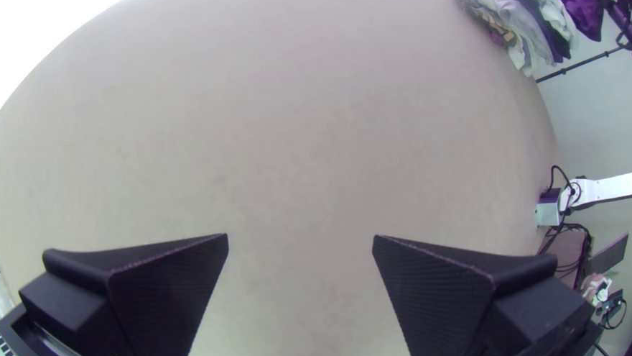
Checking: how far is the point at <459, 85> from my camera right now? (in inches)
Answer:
Approximately 12.7 in
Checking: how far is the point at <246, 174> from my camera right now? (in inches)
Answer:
Approximately 9.0 in
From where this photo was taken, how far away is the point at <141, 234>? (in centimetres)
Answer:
Approximately 19.3 cm
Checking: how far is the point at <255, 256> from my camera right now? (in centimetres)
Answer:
Approximately 22.3 cm
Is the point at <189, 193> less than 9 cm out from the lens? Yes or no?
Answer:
No
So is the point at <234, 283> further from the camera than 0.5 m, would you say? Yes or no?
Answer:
No
